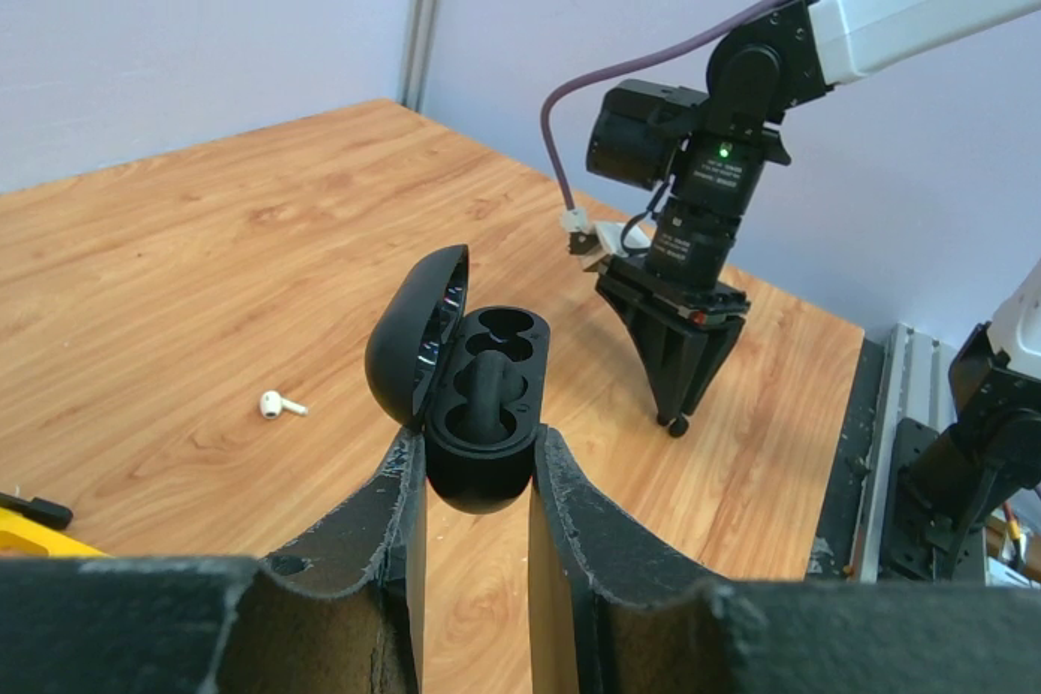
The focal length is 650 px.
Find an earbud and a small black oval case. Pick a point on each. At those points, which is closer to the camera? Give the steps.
Earbud: pixel (274, 403), depth ≈ 43.7 cm
Small black oval case: pixel (453, 362), depth ≈ 14.1 cm
Compare the depths: 14.1 < 43.7
Answer: small black oval case
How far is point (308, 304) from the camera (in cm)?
53.6
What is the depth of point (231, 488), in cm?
38.9
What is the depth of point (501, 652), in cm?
35.2
